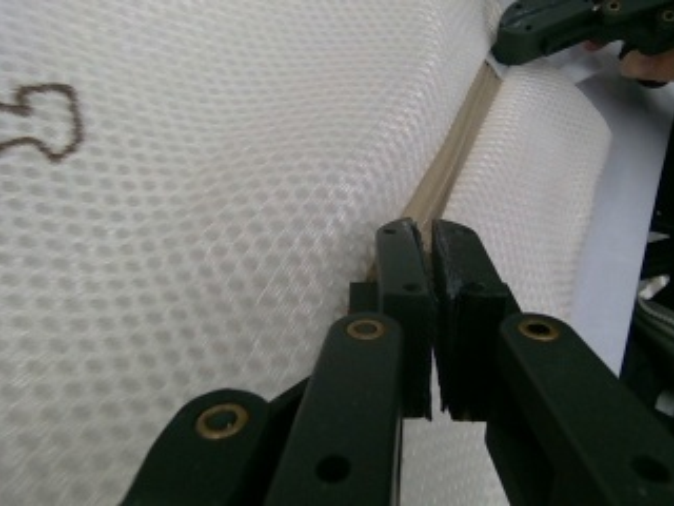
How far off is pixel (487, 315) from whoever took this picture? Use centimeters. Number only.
7.8
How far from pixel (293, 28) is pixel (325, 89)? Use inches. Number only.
1.0
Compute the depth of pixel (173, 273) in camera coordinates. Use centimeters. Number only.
10.2
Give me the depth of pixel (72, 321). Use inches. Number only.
3.7
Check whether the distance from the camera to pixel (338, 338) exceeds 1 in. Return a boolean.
True
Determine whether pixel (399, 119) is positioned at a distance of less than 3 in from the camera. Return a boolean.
False
